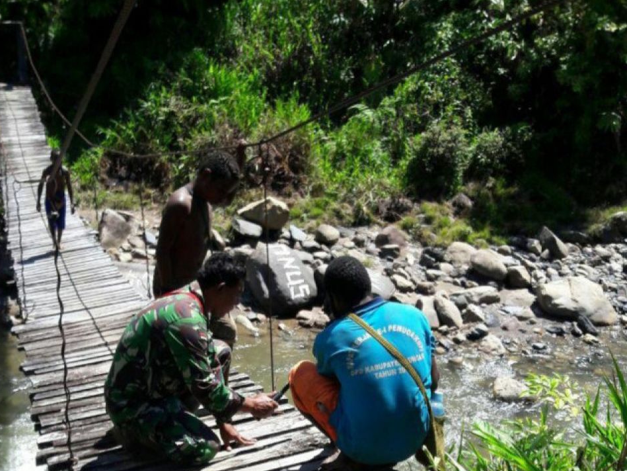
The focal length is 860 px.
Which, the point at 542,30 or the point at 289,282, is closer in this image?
the point at 289,282

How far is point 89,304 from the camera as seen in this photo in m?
5.07

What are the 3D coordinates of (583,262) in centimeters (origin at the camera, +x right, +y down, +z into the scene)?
(264, 26, 849)

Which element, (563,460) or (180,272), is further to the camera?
(180,272)

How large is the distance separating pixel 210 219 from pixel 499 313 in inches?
172

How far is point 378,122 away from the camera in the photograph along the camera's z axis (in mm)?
10162

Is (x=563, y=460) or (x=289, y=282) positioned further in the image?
(x=289, y=282)

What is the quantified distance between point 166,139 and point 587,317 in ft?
16.4

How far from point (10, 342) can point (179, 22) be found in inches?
218

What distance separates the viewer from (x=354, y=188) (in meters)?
9.34

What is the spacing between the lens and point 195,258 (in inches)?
144

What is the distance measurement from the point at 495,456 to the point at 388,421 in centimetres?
33

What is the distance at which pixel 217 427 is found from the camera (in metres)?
3.24

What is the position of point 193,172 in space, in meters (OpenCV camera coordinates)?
(-1.31, -0.68, 9.34)

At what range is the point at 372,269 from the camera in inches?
316

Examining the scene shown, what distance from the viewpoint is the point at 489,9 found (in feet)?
34.7

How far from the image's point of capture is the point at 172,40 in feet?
36.3

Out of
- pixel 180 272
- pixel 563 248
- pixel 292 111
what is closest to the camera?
pixel 180 272

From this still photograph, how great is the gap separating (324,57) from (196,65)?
5.51ft

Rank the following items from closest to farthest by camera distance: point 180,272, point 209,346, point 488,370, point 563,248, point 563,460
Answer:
1. point 563,460
2. point 209,346
3. point 180,272
4. point 488,370
5. point 563,248

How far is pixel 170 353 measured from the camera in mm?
2802

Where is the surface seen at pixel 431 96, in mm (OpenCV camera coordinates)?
(1408, -1657, 10277)

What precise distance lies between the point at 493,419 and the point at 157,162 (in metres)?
5.08
